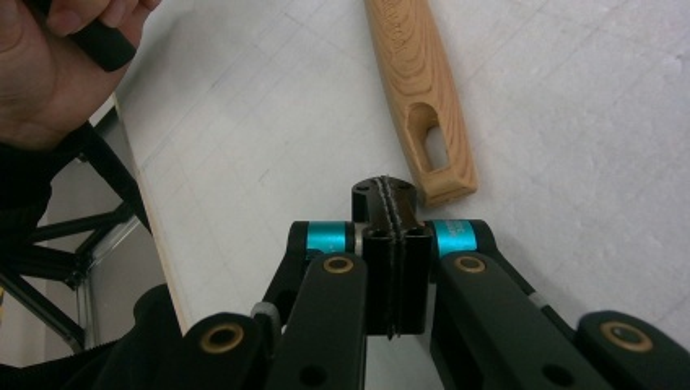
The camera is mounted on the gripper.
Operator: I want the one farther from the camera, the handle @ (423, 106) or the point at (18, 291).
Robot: the point at (18, 291)
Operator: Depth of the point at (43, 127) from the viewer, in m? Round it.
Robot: around 0.21 meters
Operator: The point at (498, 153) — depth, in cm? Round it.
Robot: around 10 centimeters
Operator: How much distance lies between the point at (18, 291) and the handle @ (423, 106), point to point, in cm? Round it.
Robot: around 146 centimeters
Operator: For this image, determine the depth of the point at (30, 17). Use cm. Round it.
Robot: around 18 centimeters
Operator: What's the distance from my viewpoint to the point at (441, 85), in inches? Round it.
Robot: around 4 inches
